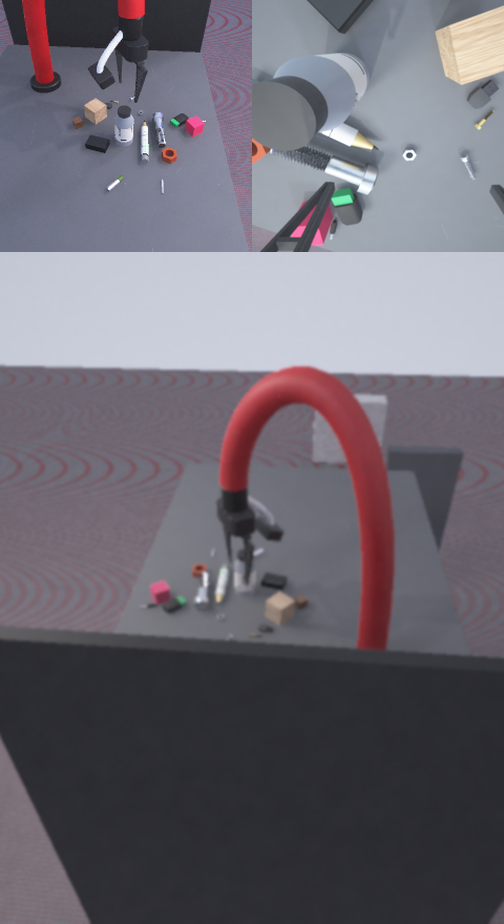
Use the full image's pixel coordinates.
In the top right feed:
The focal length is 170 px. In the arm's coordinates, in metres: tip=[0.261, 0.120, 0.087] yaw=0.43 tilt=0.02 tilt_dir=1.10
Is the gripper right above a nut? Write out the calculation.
Nut: pixel (409, 156)
Going straight down, the gripper lands at: (403, 114)
Offset right in the image ≈ 0.008 m
Offset up in the image ≈ -0.050 m
Image right, in the arm's axes = (cos(yaw), sin(yaw)) = (cos(0.43), sin(0.43)) = (0.909, 0.417)
Image up, in the arm's axes = (-sin(yaw), cos(yaw)) = (-0.417, 0.909)
Move = offset right × image right + offset up × image up = 0.008 × (0.909, 0.417) + (-0.050) × (-0.417, 0.909) = (0.028, -0.042) m
Goal = tip + move = (0.261, 0.120) + (0.028, -0.042) = (0.289, 0.078) m
Length of the move = √(0.028² + (-0.042)²) = 0.050 m
Lined up (within 0.02 m)? 0.050 ≥ 0.02, so no
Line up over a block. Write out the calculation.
Block: pixel (479, 45)
Going straight down, the gripper lands at: (403, 114)
Offset right in the image ≈ 0.047 m
Offset up in the image ≈ 0.069 m
Image right, in the arm's axes = (cos(yaw), sin(yaw)) = (cos(0.43), sin(0.43)) = (0.909, 0.417)
Image up, in the arm's axes = (-sin(yaw), cos(yaw)) = (-0.417, 0.909)
Move = offset right × image right + offset up × image up = 0.047 × (0.909, 0.417) + 0.069 × (-0.417, 0.909) = (0.014, 0.082) m
Goal = tip + move = (0.261, 0.120) + (0.014, 0.082) = (0.275, 0.202) m
Length of the move = √(0.014² + 0.082²) = 0.083 m
Lined up before the move (within 0.02 m)? 0.083 ≥ 0.02, so no
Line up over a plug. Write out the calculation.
Plug: pixel (481, 94)
Going straight down, the gripper lands at: (403, 114)
Offset right in the image ≈ 0.075 m
Offset up in the image ≈ 0.026 m
Image right, in the arm's axes = (cos(yaw), sin(yaw)) = (cos(0.43), sin(0.43)) = (0.909, 0.417)
Image up, in the arm's axes = (-sin(yaw), cos(yaw)) = (-0.417, 0.909)
Move = offset right × image right + offset up × image up = 0.075 × (0.909, 0.417) + 0.026 × (-0.417, 0.909) = (0.057, 0.055) m
Goal = tip + move = (0.261, 0.120) + (0.057, 0.055) = (0.318, 0.175) m
Length of the move = √(0.057² + 0.055²) = 0.079 m
Lined up before the move (within 0.02 m)? 0.079 ≥ 0.02, so no
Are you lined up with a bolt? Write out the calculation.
Bolt: pixel (483, 120)
Going straight down, the gripper lands at: (403, 114)
Offset right in the image ≈ 0.084 m
Offset up in the image ≈ -0.002 m
Image right, in the arm's axes = (cos(yaw), sin(yaw)) = (cos(0.43), sin(0.43)) = (0.909, 0.417)
Image up, in the arm's axes = (-sin(yaw), cos(yaw)) = (-0.417, 0.909)
Move = offset right × image right + offset up × image up = 0.084 × (0.909, 0.417) + (-0.002) × (-0.417, 0.909) = (0.077, 0.033) m
Goal = tip + move = (0.261, 0.120) + (0.077, 0.033) = (0.338, 0.153) m
Length of the move = √(0.077² + 0.033²) = 0.084 m
Lined up (within 0.02 m)? 0.084 ≥ 0.02, so no
